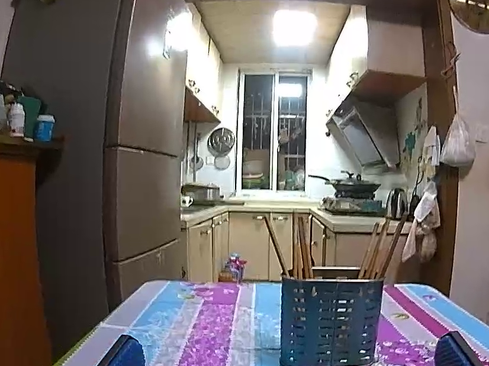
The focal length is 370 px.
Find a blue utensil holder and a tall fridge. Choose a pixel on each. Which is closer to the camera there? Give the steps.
Blue utensil holder: at (330, 318), depth ≈ 50.2 cm
Tall fridge: at (93, 52), depth ≈ 95.1 cm
Compare the depths: 50.2 < 95.1
Closer: blue utensil holder
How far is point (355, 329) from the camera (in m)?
0.506
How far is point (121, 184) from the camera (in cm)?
101.4
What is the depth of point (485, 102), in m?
1.623
